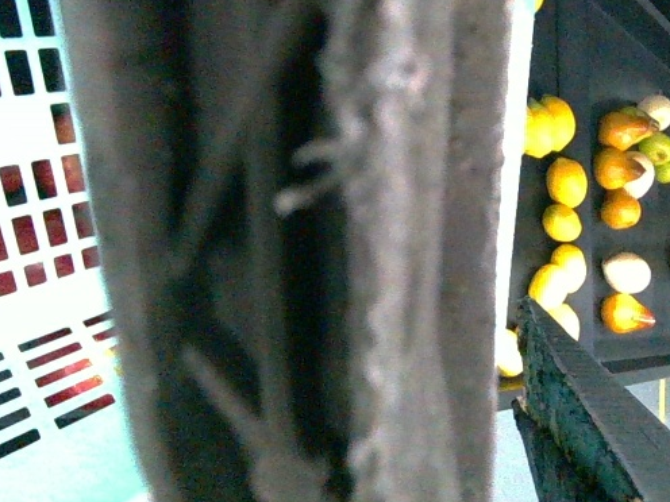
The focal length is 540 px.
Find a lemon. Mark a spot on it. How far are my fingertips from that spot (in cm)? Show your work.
Where the fingertips would meet: pixel (457, 308), depth ≈ 10.2 cm
Lemon: pixel (562, 224), depth ≈ 86.8 cm
Ahead = object depth - fingertip depth = 86.8 - 10.2 = 76.6 cm
Right of the fingertips ≈ 23.7 cm
Down from the fingertips ≈ 2.7 cm
Distance = √(ahead² + right² + down²) = √(76.6² + 23.7² + 2.7²) = 80.2 cm
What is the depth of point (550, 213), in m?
0.870
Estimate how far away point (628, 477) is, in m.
0.061
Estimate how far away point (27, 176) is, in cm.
26.8
